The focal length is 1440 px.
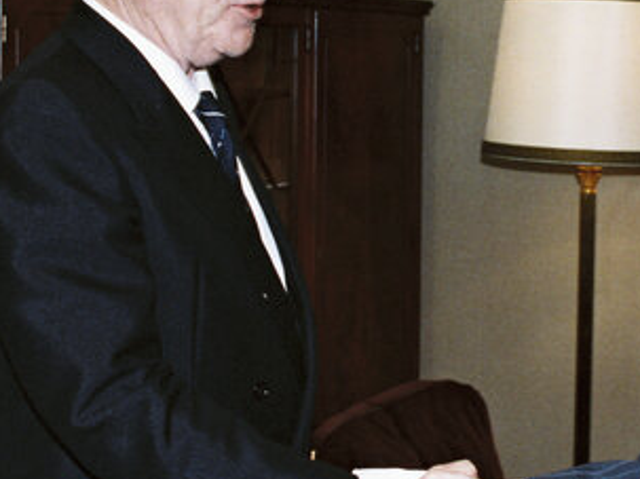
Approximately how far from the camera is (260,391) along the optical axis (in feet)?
6.47

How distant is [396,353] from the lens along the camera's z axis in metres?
4.95

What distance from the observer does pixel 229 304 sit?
6.30 ft

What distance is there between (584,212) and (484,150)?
349 mm

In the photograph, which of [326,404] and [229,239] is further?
[326,404]

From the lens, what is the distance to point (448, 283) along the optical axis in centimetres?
517

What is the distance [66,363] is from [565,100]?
241cm

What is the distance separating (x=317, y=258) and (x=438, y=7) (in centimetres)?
115

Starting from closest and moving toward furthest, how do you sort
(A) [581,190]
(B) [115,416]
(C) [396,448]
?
(B) [115,416] < (C) [396,448] < (A) [581,190]

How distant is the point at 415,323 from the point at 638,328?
2.55 ft

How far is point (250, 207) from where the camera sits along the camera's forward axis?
6.82ft

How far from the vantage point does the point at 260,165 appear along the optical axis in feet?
13.8

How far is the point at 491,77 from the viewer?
16.4 ft

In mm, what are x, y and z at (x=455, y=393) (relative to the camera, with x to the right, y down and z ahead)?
(331, 377, 3527)

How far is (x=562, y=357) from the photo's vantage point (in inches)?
196

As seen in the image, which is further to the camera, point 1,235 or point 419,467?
point 419,467

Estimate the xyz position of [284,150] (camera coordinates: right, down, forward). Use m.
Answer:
(-0.11, -0.27, 4.33)

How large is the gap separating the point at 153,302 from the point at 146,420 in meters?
0.15

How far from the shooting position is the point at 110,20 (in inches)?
80.9

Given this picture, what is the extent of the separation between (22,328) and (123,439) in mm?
185

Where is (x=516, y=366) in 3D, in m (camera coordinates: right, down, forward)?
(0.69, 0.45, 5.06)

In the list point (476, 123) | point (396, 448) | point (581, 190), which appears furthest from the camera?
point (476, 123)
